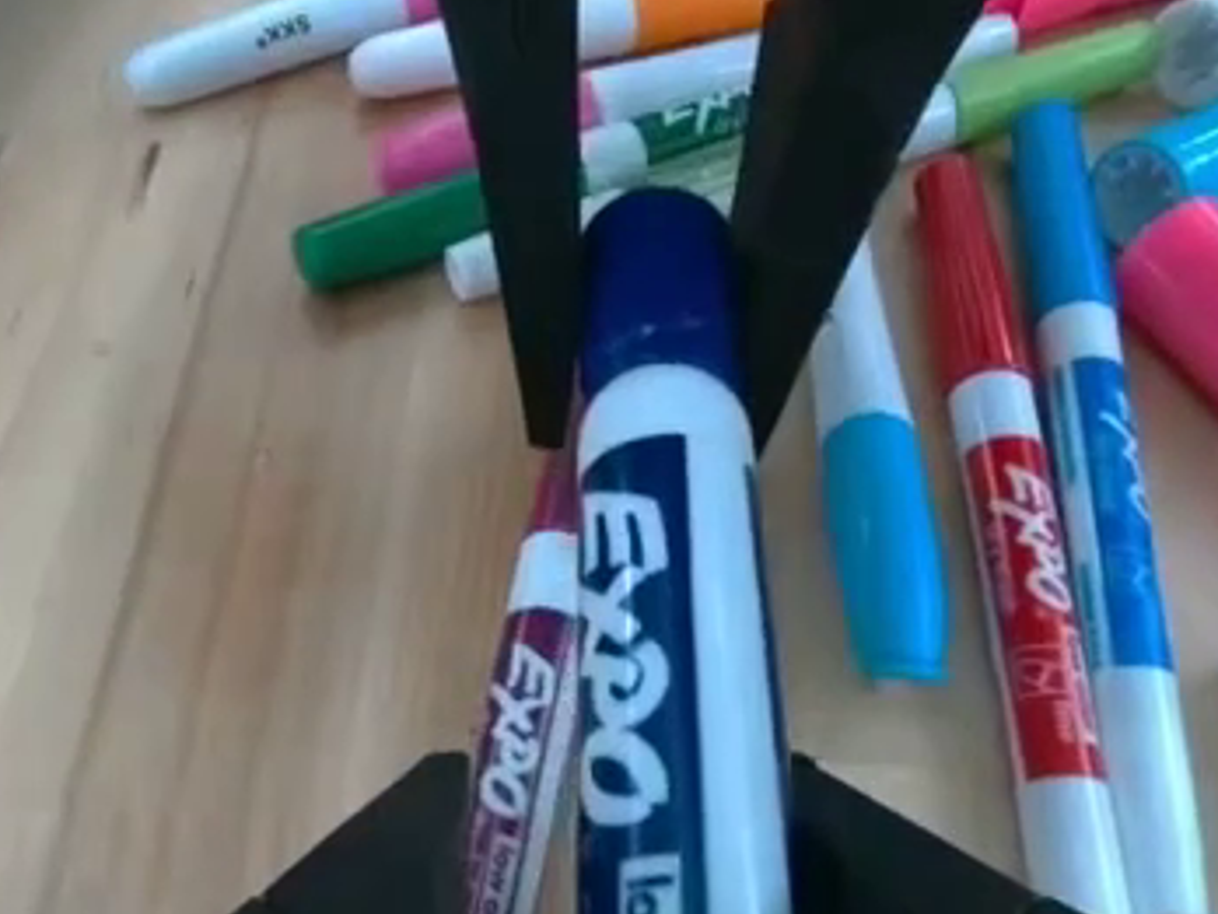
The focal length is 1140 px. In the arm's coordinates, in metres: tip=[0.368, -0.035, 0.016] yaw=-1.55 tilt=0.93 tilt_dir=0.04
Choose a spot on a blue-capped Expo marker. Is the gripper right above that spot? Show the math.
Blue-capped Expo marker: pixel (656, 712)
Spot straight below the gripper: (619, 810)
Gap right in the picture ≈ 0.002 m
Gap up in the picture ≈ -0.003 m
Picture right, in the arm's axes = (cos(yaw), sin(yaw)) = (cos(-1.55), sin(-1.55)) = (0.021, -1.000)
Picture up, in the arm's axes = (-sin(yaw), cos(yaw)) = (1.000, 0.021)
Move = gap right * picture right + gap up * picture up = 0.002 * (0.021, -1.000) + (-0.003) * (1.000, 0.021) = (-0.003, -0.002) m
New position = tip + move = (0.368, -0.035) + (-0.003, -0.002) = (0.365, -0.037) m
Distance to move = sqrt((-0.003)^2 + (-0.002)^2) = 0.004 m
Lined up (within 0.02 m)? 0.004 < 0.02, so yes
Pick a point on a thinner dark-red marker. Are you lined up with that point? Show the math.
Thinner dark-red marker: pixel (516, 723)
Spot straight below the gripper: (619, 810)
Gap right in the picture ≈ -0.010 m
Gap up in the picture ≈ 0.017 m
Picture right, in the arm's axes = (cos(yaw), sin(yaw)) = (cos(-1.55), sin(-1.55)) = (0.021, -1.000)
Picture up, in the arm's axes = (-sin(yaw), cos(yaw)) = (1.000, 0.021)
Move = gap right * picture right + gap up * picture up = -0.010 * (0.021, -1.000) + 0.017 * (1.000, 0.021) = (0.017, 0.010) m
New position = tip + move = (0.368, -0.035) + (0.017, 0.010) = (0.385, -0.025) m
Distance to move = sqrt(0.017^2 + 0.010^2) = 0.01972 m
Lined up (within 0.02 m)? 0.01972 < 0.02, so yes
